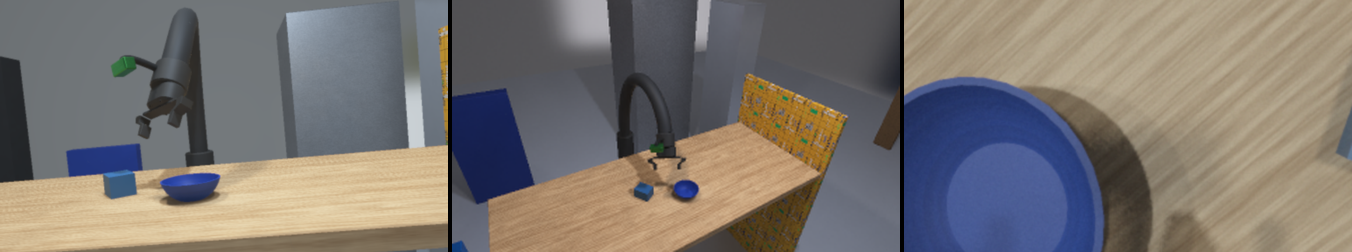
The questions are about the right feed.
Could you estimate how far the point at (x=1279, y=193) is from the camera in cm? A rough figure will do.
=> 22 centimetres.
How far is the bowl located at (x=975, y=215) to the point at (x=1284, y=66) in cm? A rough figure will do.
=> 14 centimetres.
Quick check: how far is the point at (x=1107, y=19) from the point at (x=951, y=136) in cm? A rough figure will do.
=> 8 centimetres.
